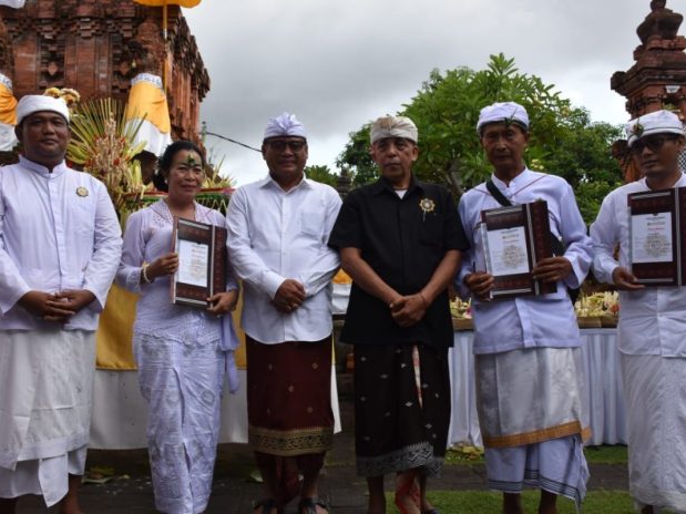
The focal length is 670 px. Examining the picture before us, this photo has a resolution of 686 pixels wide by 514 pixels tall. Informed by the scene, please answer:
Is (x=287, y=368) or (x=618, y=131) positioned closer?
(x=287, y=368)

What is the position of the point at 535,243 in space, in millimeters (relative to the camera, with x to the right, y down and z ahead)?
(912, -65, 3193)

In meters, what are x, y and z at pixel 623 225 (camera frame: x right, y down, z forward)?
(1.45, -0.16, 3.49)

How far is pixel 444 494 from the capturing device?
390 centimetres

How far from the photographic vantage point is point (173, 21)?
431 inches

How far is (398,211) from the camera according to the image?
10.9ft

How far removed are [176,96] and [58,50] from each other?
2.07 m

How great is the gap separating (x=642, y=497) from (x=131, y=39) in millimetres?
9859

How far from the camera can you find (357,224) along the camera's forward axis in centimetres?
333

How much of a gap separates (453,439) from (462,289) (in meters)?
2.15

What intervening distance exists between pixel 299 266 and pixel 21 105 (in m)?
1.57

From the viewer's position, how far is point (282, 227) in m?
3.43

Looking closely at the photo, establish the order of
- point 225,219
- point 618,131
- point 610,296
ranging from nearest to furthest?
point 225,219 → point 610,296 → point 618,131

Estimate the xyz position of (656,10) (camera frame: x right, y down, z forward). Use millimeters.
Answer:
(5928, -4662, 12795)

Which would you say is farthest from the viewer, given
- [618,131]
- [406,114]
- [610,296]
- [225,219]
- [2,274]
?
[618,131]

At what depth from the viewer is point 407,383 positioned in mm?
3137

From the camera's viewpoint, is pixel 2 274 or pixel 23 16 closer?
pixel 2 274

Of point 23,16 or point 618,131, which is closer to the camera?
point 23,16

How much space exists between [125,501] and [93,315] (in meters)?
1.25

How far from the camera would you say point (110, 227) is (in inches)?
134

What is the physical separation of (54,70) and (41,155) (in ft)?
28.5

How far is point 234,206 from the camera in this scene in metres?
3.51

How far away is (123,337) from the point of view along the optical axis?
437 centimetres
